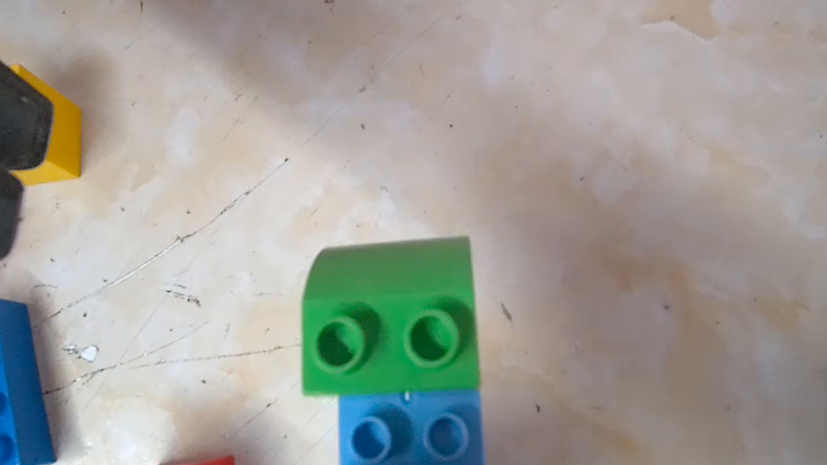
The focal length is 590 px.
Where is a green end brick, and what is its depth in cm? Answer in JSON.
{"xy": [388, 298], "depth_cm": 10.4}
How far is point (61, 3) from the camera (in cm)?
28.1
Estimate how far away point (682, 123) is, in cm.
23.1
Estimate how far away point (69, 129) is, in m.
0.257
